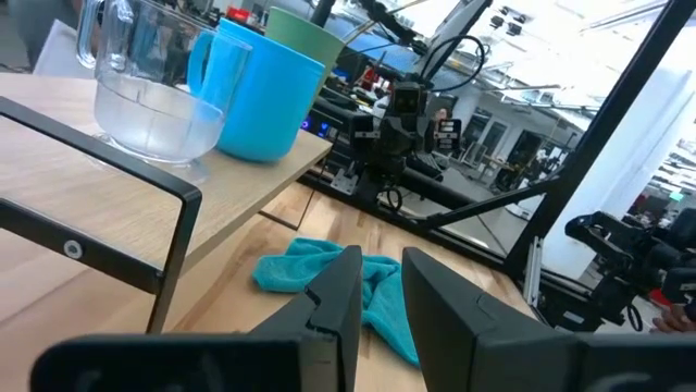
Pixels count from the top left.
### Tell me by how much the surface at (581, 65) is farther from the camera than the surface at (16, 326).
378.3cm

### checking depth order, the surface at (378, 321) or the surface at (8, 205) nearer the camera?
the surface at (8, 205)

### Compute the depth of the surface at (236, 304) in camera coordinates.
40.0cm

